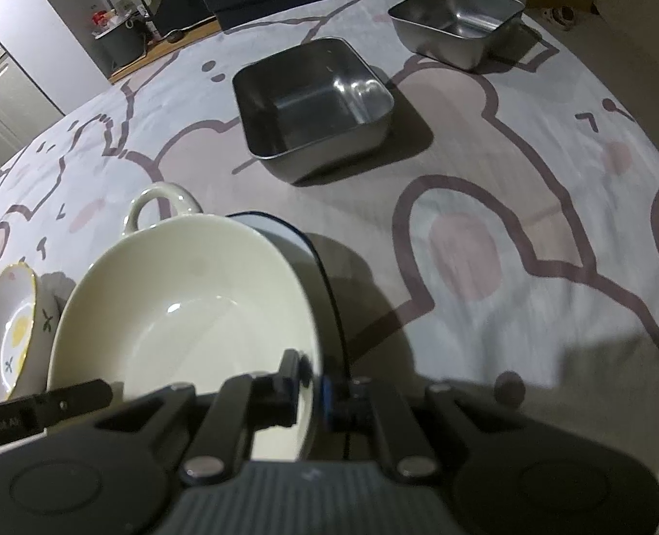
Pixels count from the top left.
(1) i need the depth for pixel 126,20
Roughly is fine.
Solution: Roughly 141 cm from the viewpoint.
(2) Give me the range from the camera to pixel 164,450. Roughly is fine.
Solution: Depth: 6 cm.
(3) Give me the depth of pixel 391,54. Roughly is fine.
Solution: Approximately 32 cm.
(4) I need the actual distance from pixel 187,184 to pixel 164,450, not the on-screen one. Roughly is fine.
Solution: Roughly 27 cm in a straight line.
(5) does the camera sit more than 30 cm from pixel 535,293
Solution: no
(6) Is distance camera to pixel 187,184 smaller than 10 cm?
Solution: no
